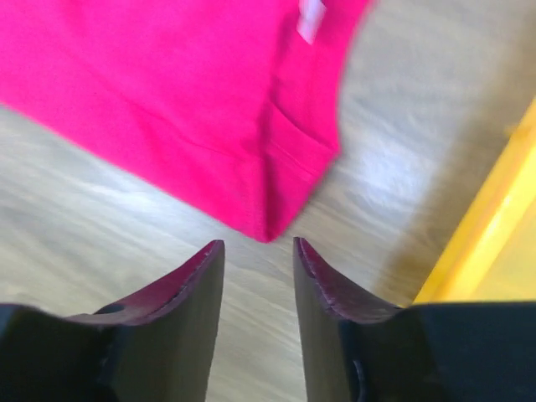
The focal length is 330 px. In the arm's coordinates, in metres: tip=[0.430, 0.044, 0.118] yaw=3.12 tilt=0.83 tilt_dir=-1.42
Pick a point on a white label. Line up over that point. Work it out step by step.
White label: at (311, 18)
Where the gripper would land: (284, 224)
Error right in the image ≈ 0.020 m
Error up in the image ≈ 0.130 m
Image right, in the arm's axes = (cos(yaw), sin(yaw)) = (cos(3.12), sin(3.12)) = (-1.000, 0.022)
Image up, in the arm's axes = (-sin(yaw), cos(yaw)) = (-0.022, -1.000)
Move = error right × image right + error up × image up = 0.020 × (-1.000, 0.022) + 0.130 × (-0.022, -1.000) = (-0.023, -0.130) m
Goal = tip + move = (0.430, 0.044) + (-0.023, -0.130) = (0.407, -0.086) m
Distance to move = √((-0.023)² + (-0.130)²) = 0.132 m
Lined up already (within 0.02 m)? 0.132 ≥ 0.02, so no
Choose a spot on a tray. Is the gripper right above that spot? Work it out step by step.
Tray: at (477, 242)
Where the gripper would land: (284, 224)
Error right in the image ≈ 0.100 m
Error up in the image ≈ 0.000 m
Image right, in the arm's axes = (cos(yaw), sin(yaw)) = (cos(3.12), sin(3.12)) = (-1.000, 0.022)
Image up, in the arm's axes = (-sin(yaw), cos(yaw)) = (-0.022, -1.000)
Move = error right × image right + error up × image up = 0.100 × (-1.000, 0.022) + 0.000 × (-0.022, -1.000) = (-0.100, 0.002) m
Goal = tip + move = (0.430, 0.044) + (-0.100, 0.002) = (0.330, 0.046) m
Distance to move = √((-0.100)² + 0.002²) = 0.100 m
Lined up (within 0.02 m)? 0.100 ≥ 0.02, so no
